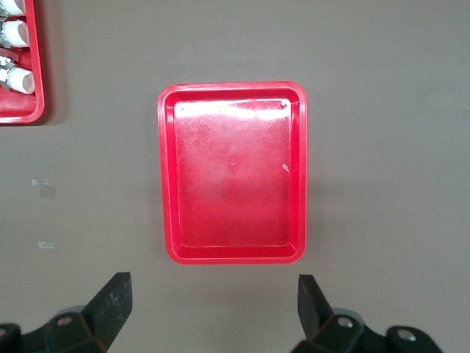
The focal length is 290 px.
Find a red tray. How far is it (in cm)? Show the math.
Position in the image: (233, 137)
Endpoints: (232, 83), (232, 263)
Apparent span = 263 - 83 = 180 px
Actual span ≈ 32.9 cm
Depth = focal length · actual span / apparent span = 290 · 32.9 / 180 = 53.0 cm
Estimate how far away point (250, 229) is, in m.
0.557
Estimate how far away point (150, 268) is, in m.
0.578
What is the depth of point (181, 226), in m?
0.561
